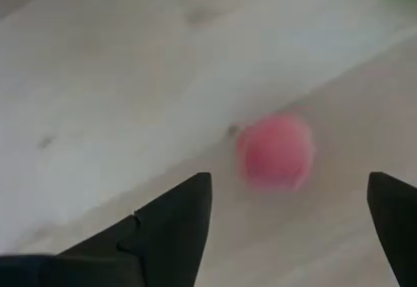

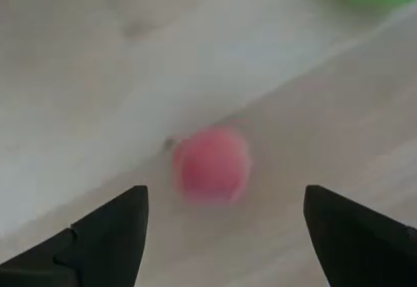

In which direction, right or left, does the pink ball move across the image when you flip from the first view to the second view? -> left
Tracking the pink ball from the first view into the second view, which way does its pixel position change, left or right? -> left
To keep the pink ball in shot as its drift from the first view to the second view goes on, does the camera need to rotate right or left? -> left
